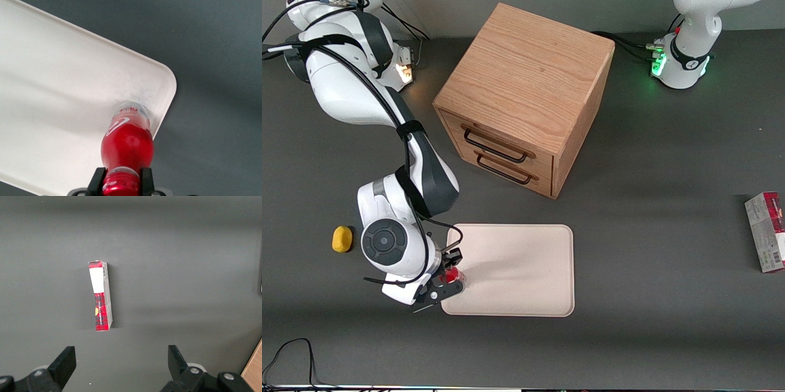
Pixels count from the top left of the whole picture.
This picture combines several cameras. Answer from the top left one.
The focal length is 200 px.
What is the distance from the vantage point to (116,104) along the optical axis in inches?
12.27

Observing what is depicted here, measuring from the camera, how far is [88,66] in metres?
0.305

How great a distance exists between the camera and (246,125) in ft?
1.046

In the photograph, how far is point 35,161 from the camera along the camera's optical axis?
1.055ft

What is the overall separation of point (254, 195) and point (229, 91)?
18.9 cm

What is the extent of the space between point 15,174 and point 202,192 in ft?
1.017

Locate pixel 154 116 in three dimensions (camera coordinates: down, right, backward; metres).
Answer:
(0.029, 0.037, -0.314)

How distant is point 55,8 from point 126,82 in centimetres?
14.5

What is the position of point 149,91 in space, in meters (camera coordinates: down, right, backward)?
(-0.010, 0.028, -0.310)

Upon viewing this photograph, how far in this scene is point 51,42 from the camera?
30.1cm

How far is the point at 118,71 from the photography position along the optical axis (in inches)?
12.05

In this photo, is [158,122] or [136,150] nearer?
[136,150]

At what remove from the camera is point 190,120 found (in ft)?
1.041

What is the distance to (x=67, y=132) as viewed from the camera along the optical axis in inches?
12.44

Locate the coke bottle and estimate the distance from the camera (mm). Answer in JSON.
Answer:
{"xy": [125, 141], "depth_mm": 156}

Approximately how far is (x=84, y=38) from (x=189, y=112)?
192mm

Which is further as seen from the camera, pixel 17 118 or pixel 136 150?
pixel 17 118

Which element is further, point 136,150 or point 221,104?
point 221,104
